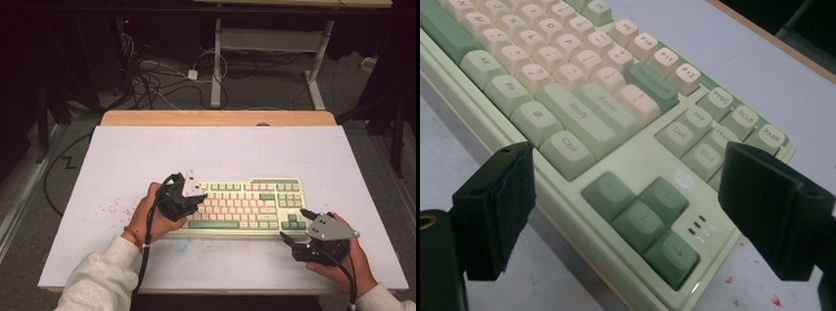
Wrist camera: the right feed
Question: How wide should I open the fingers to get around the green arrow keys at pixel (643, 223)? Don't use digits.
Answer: two centimetres

